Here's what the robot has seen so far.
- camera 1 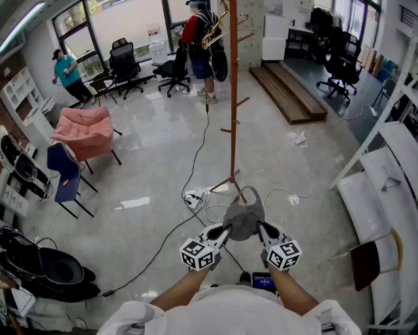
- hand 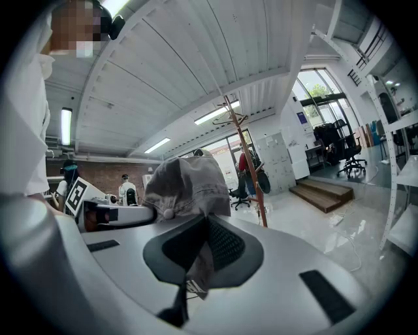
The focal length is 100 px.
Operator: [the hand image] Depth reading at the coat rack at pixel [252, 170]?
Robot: about 69 centimeters
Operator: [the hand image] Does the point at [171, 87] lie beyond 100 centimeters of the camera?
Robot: yes
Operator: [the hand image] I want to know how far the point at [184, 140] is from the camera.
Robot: about 413 centimeters
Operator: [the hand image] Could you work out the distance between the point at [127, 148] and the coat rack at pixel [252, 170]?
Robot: about 400 centimeters
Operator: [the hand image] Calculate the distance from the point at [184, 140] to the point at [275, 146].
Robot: about 350 centimeters
